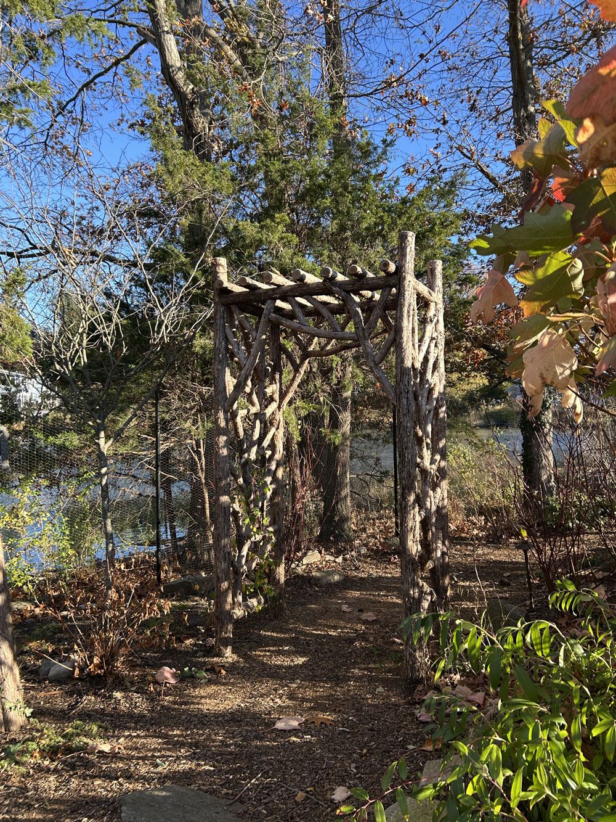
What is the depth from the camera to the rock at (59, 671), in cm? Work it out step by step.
Opposite edges: (48, 673), (75, 667)
True size parallel to the image plane ≈ 20.2 cm
Size in pixels = √((75 − 48)² + (673 − 667)²) = 28 px
Focal length ≈ 570 px
Distance = focal length × true size / size in pixels = 570 × 20.2 / 28 = 411.2 cm
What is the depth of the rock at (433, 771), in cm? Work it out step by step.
Opposite edges: (421, 774), (451, 766)
True size parallel to the image plane ≈ 11.3 cm
Size in pixels = √((451 − 421)² + (774 − 766)²) = 31 px
Distance = focal length × true size / size in pixels = 570 × 11.3 / 31 = 207.8 cm
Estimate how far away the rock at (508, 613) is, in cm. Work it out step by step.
Opposite edges: (486, 614), (525, 614)
True size parallel to the image plane ≈ 30.3 cm
Size in pixels = 525 − 486 = 39 px
Distance = focal length × true size / size in pixels = 570 × 30.3 / 39 = 442.8 cm
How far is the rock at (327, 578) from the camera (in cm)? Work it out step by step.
Opposite edges: (311, 580), (344, 576)
True size parallel to the image plane ≈ 39.1 cm
Size in pixels = √((344 − 311)² + (580 − 576)²) = 33 px
Distance = focal length × true size / size in pixels = 570 × 39.1 / 33 = 675.4 cm
